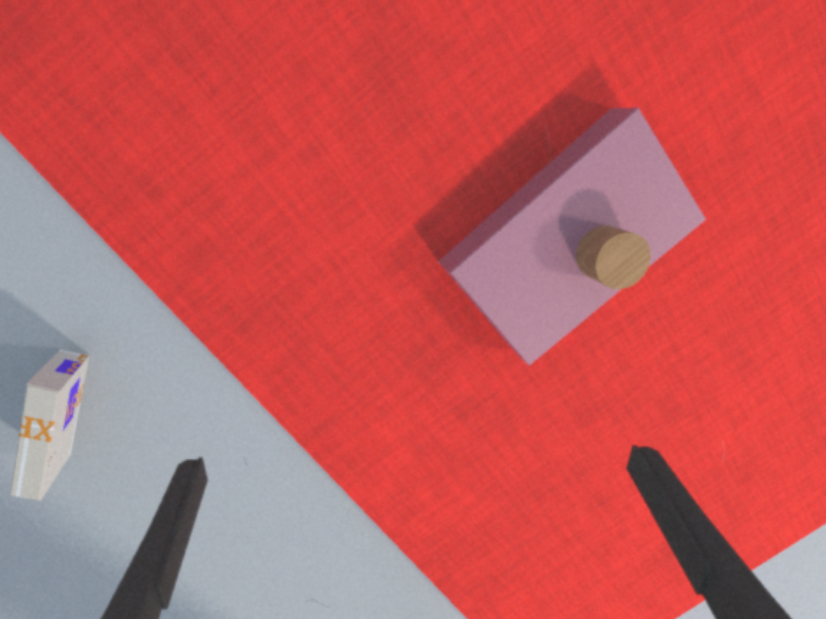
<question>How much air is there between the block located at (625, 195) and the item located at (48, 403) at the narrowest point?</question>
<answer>17 cm</answer>
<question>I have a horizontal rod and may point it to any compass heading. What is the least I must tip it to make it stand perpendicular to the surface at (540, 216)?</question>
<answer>90 deg</answer>
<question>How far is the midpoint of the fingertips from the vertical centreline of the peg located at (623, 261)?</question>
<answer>11 cm</answer>
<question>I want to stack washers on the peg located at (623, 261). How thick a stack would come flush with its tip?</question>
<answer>2 cm</answer>
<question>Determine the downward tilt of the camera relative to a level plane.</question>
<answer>69 deg</answer>
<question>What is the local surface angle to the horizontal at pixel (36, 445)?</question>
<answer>0 deg</answer>
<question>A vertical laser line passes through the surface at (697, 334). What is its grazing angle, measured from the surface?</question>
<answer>90 deg</answer>
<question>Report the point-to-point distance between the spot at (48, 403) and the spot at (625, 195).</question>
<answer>25 cm</answer>
